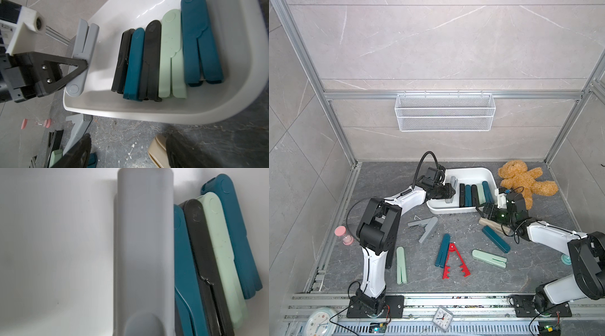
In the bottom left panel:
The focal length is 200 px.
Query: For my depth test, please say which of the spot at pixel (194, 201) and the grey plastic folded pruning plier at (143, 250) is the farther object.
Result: the spot at pixel (194, 201)
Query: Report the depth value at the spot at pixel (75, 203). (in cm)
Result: 16 cm
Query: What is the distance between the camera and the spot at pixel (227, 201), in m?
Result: 0.22 m
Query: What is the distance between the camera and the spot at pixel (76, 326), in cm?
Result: 15 cm
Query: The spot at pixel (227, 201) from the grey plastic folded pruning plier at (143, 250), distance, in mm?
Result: 186 mm
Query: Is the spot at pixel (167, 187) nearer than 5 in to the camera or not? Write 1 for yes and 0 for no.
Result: 1
